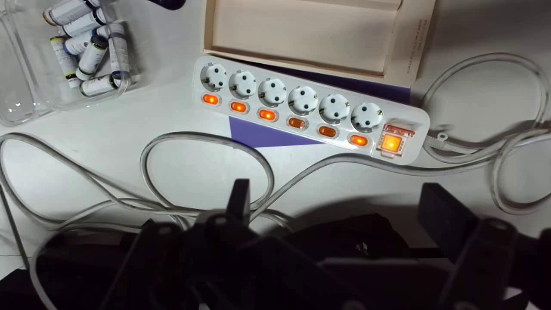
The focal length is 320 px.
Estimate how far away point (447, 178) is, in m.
0.437
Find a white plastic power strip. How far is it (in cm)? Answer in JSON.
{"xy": [370, 125], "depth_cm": 41.5}
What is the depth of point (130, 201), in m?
0.554
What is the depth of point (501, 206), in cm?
42.8
